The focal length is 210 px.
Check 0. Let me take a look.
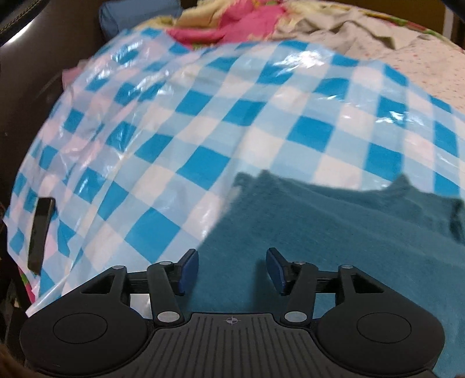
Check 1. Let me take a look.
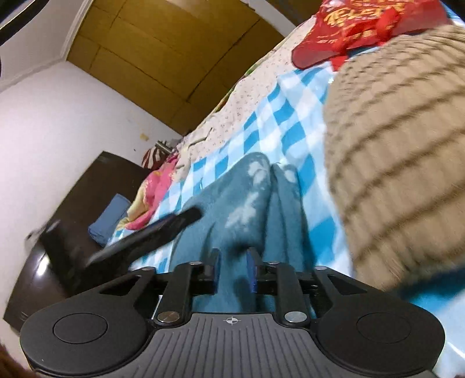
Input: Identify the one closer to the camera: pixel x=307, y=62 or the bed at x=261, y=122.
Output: pixel x=307, y=62
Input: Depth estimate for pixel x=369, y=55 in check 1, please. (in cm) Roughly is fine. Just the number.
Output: 16
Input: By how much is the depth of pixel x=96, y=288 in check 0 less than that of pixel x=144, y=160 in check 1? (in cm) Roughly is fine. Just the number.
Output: 174
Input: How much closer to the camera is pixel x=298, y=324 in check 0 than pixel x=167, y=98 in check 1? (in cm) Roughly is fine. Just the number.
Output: 215
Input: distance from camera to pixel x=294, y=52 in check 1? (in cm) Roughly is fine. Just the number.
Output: 41
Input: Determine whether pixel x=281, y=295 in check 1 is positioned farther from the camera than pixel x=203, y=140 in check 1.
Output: No
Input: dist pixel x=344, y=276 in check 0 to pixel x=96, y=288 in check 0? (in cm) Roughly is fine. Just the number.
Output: 10
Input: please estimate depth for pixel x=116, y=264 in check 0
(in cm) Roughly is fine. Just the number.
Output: 24
